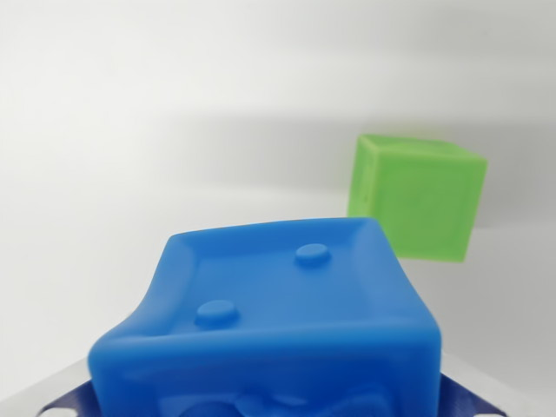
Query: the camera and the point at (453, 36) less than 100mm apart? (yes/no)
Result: No
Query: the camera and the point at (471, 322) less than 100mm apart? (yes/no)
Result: No
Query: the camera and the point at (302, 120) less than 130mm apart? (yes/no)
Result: No
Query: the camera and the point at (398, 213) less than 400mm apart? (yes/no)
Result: Yes
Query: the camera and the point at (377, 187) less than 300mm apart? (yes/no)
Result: Yes
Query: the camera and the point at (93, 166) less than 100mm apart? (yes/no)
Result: No
